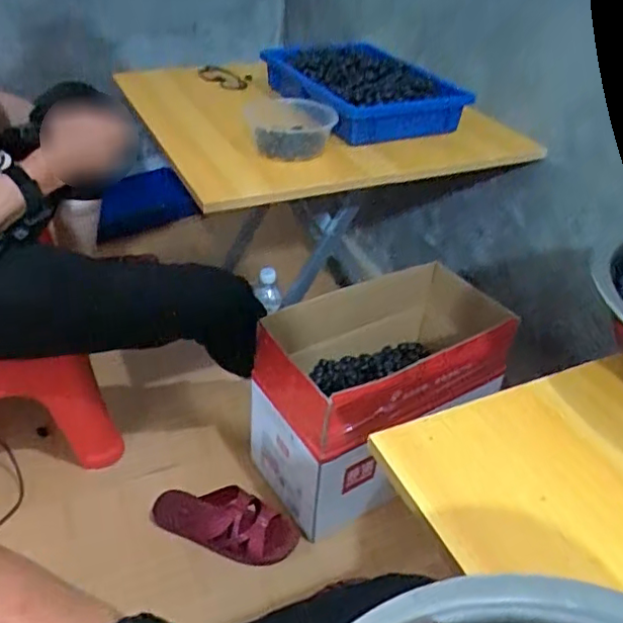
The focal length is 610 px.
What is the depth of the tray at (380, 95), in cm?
113.6
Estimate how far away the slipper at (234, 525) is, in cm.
97.1
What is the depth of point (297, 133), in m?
0.967
